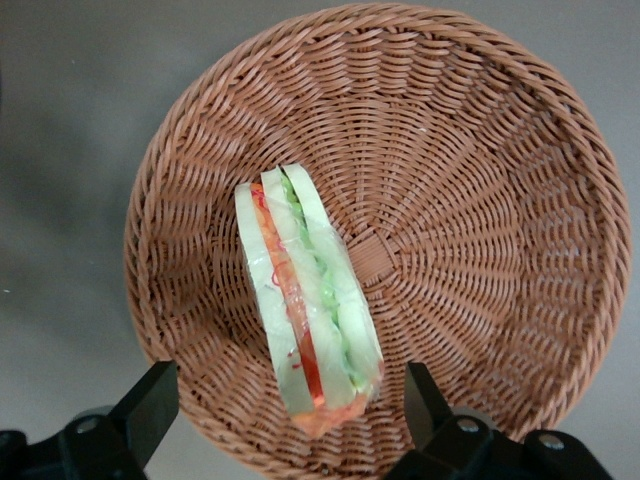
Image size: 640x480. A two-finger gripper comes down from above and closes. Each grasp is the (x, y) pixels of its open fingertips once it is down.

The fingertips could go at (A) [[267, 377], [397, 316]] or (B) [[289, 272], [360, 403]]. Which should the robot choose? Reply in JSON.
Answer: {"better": "A", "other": "slips"}

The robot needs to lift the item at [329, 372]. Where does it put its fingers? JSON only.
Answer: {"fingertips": [[254, 360], [400, 317]]}

